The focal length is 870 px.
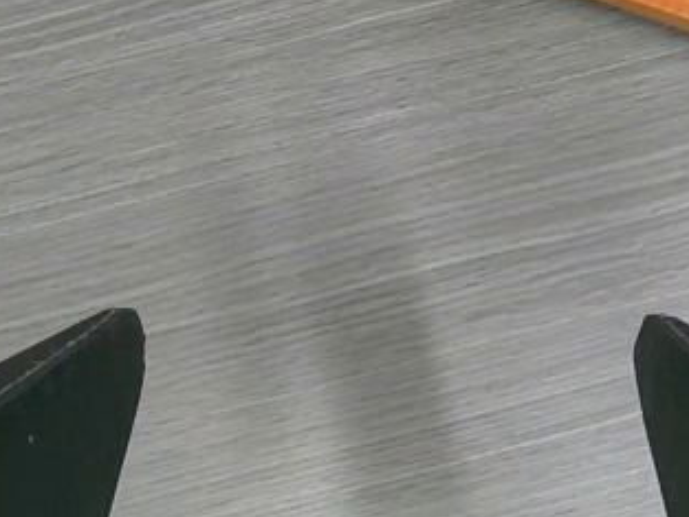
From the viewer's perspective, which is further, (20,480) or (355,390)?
(355,390)

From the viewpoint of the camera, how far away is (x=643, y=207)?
0.29m

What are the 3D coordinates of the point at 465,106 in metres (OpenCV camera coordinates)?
(0.042, -0.052, 0.293)

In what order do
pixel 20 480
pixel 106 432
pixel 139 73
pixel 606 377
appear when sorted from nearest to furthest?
pixel 20 480 < pixel 106 432 < pixel 606 377 < pixel 139 73

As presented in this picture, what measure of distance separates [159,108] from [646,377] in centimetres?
20.7

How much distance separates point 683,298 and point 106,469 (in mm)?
210

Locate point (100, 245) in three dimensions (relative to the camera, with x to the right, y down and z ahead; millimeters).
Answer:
(-82, -5, 298)

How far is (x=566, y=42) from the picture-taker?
0.29 meters

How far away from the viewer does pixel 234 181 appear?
0.973 feet

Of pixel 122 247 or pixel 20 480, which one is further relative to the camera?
pixel 122 247

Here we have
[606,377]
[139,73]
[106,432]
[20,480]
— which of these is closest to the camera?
[20,480]

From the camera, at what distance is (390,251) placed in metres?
0.29

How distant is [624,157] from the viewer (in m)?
0.29

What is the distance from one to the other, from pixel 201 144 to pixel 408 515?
143mm

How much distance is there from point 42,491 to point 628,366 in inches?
8.45

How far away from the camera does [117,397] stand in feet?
0.47

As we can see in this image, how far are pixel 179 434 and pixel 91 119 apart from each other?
0.366 ft

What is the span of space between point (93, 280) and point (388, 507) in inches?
4.89

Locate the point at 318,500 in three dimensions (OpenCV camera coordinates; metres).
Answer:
(-0.008, 0.079, 0.285)

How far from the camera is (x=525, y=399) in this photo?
0.930 ft

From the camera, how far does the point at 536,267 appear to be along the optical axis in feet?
0.94

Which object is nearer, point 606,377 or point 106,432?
point 106,432

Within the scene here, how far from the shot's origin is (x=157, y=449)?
29.0cm
